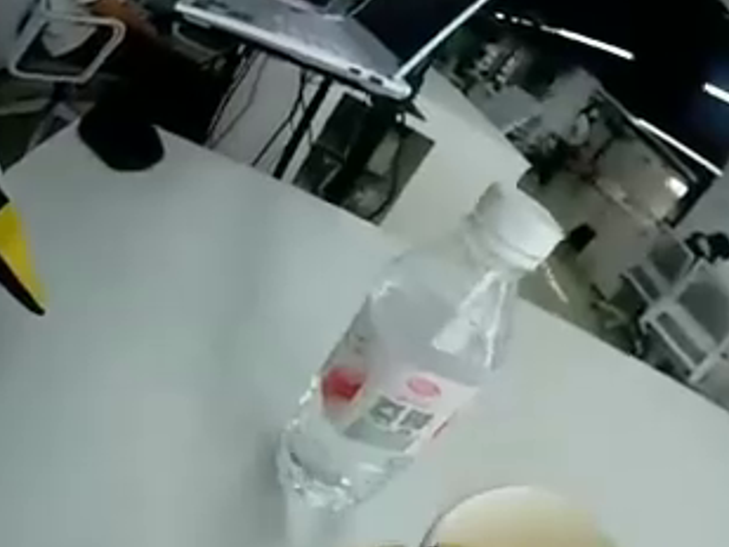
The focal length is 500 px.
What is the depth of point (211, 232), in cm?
36.3
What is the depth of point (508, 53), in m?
4.57
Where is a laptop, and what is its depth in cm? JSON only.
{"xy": [373, 45], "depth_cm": 53.9}
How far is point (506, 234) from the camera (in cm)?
16.9
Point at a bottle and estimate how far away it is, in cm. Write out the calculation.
Location: (425, 338)
Edge pixels: (361, 309), (473, 393)
Size in pixels = sqrt((473 - 361)^2 + (393 - 309)^2) = 140 px
Actual size ≈ 5.4 cm
Distance from the camera = focal length * actual size / size in pixels = 500 * 5.4 / 140 = 19.3 cm
